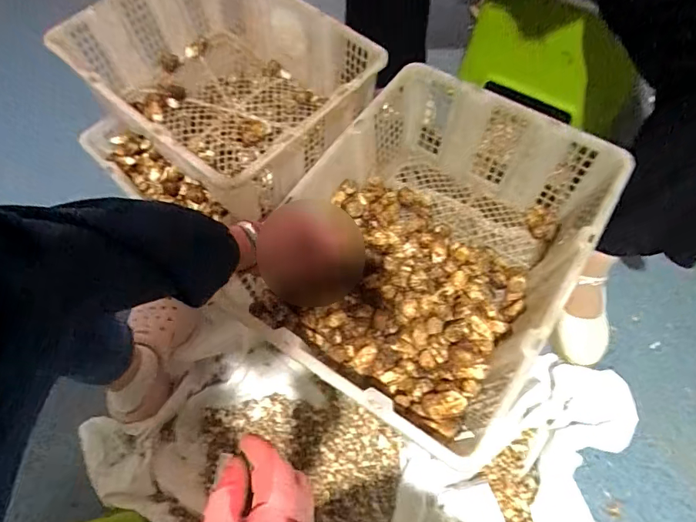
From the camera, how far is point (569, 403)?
2.438 ft

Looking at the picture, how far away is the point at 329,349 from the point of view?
0.572 meters

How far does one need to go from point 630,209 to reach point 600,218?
16.2 centimetres

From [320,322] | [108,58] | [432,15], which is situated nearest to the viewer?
[320,322]

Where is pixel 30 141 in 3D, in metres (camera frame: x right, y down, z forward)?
(-0.605, -0.228, 0.871)

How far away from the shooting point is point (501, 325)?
596 mm

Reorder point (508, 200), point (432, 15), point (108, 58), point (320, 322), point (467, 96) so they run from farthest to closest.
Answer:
point (432, 15) > point (108, 58) > point (508, 200) > point (467, 96) > point (320, 322)

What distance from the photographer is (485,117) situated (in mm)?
706

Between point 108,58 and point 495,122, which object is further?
point 108,58

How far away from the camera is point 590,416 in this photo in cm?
74.2

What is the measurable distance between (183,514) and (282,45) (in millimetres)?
859

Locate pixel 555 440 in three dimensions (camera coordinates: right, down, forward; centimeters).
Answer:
(32.2, 27.9, 70.9)

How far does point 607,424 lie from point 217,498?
681mm

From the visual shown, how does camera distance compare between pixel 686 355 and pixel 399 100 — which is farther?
pixel 686 355

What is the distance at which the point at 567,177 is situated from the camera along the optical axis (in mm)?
675

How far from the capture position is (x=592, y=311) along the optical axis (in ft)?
2.562

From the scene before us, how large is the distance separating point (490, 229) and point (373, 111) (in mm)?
268

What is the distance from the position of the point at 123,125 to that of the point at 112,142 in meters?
0.058

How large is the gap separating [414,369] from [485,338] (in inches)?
3.92

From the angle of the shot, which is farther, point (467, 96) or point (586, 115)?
point (586, 115)

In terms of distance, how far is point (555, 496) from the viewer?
67.7cm

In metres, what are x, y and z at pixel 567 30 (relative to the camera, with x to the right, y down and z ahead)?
(0.404, -0.423, 0.839)

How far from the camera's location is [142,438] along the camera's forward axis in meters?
0.743
